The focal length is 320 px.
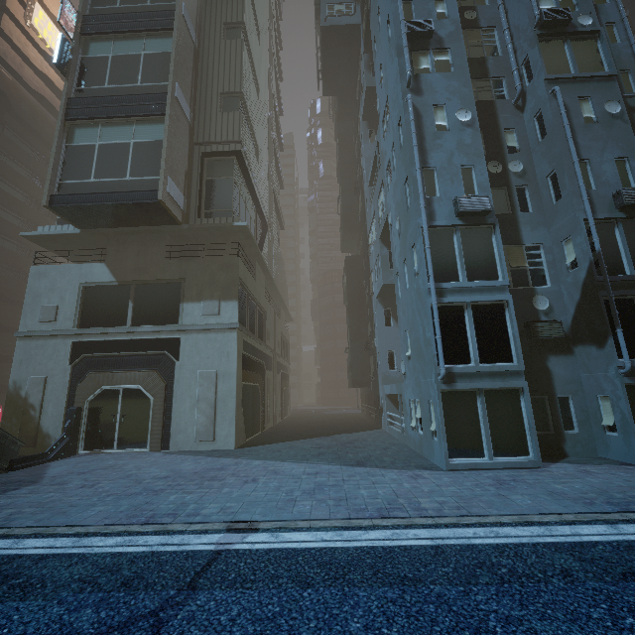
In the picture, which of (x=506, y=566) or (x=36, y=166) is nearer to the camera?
(x=506, y=566)

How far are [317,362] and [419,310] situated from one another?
222ft

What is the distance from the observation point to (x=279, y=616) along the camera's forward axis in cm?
381

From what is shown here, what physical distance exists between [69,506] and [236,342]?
965cm

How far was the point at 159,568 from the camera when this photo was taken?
5.00m

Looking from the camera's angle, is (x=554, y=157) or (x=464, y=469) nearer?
(x=464, y=469)

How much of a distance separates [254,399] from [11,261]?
111ft

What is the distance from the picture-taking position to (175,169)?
56.3 feet

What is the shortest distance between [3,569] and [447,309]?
12436 millimetres

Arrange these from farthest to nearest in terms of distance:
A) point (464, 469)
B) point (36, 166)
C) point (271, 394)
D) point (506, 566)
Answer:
1. point (36, 166)
2. point (271, 394)
3. point (464, 469)
4. point (506, 566)

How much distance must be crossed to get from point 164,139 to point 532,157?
17.8 m

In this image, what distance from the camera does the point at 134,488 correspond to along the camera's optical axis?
366 inches

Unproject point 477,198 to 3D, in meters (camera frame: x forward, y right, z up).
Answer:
(12.02, 6.06, 4.49)

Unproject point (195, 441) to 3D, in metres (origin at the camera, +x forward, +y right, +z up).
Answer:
(15.64, -5.99, -6.09)

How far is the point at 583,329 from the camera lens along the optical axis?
11.9 m

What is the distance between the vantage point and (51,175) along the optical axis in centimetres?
1609

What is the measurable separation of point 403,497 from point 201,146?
2138 cm

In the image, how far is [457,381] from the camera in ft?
35.2

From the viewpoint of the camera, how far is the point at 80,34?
1850cm

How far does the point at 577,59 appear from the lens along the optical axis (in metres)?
13.8

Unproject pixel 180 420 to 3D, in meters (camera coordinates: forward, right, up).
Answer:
(15.94, -6.90, -5.15)

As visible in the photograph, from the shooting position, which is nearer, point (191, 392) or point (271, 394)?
point (191, 392)

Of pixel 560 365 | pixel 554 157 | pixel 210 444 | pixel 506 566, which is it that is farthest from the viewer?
pixel 210 444
